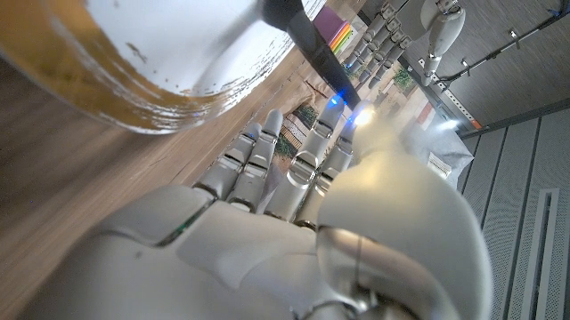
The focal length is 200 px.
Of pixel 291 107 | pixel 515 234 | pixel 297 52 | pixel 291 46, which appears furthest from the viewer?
pixel 515 234

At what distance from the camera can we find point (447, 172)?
35.98 inches

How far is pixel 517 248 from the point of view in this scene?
1.242m

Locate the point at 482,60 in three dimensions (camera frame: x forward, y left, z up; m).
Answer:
(1.609, -1.565, 0.800)

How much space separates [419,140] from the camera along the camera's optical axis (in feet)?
3.026

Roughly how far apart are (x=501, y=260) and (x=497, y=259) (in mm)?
22

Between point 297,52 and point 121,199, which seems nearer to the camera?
point 121,199

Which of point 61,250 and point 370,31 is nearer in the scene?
point 61,250

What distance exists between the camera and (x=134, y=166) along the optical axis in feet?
0.480

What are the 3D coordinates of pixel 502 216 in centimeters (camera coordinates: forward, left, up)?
(140.7, -151.2, -32.3)

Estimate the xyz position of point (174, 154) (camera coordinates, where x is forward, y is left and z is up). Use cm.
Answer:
(19.5, 11.2, 1.2)

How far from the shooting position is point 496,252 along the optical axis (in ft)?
4.268

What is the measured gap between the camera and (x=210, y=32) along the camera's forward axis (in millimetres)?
109

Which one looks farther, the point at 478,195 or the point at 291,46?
the point at 478,195

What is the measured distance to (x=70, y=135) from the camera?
0.284 feet

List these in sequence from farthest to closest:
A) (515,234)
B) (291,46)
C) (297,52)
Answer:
(515,234)
(297,52)
(291,46)

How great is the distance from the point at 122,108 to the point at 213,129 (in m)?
0.165

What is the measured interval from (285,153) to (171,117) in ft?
1.890

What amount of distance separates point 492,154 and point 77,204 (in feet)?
8.330

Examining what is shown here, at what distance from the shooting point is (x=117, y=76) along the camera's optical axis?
7.3cm

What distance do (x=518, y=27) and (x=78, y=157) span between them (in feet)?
7.570

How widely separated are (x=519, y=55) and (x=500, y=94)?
32.0cm

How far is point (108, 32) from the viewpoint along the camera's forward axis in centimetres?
6.4
